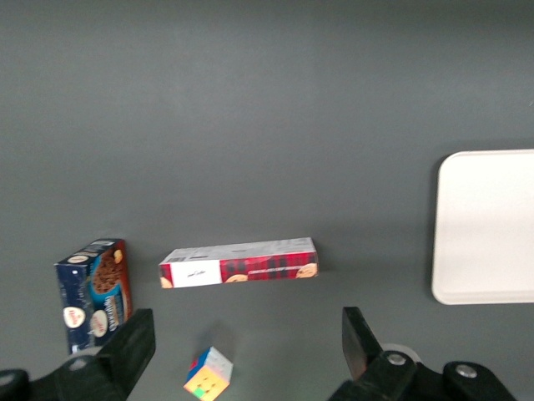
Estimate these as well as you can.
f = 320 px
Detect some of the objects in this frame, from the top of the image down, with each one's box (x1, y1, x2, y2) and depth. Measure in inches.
1. white rectangular tray: [432, 150, 534, 304], 21.9 in
2. red cookie box: [159, 237, 318, 288], 18.8 in
3. blue cereal box: [55, 239, 132, 353], 19.1 in
4. rubik's cube: [184, 347, 233, 401], 21.3 in

